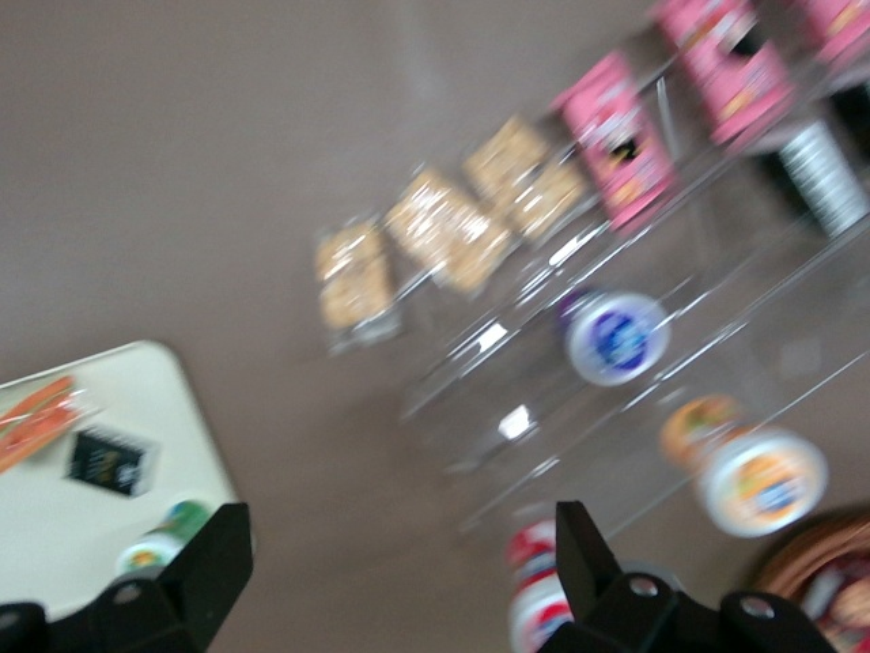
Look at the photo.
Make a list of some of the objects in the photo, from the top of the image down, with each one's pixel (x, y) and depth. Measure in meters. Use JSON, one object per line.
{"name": "pink snack packet", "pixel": [742, 83], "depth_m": 0.408}
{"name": "pink snack packet", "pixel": [627, 159], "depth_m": 0.420}
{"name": "cracker packet", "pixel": [517, 172], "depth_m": 0.452}
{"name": "cracker packet", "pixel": [435, 222], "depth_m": 0.464}
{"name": "cracker packet", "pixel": [352, 267], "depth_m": 0.474}
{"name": "clear acrylic rack", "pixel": [764, 305], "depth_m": 0.506}
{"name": "white tray", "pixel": [61, 539], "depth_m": 0.570}
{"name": "brown wicker basket", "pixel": [789, 566], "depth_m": 0.509}

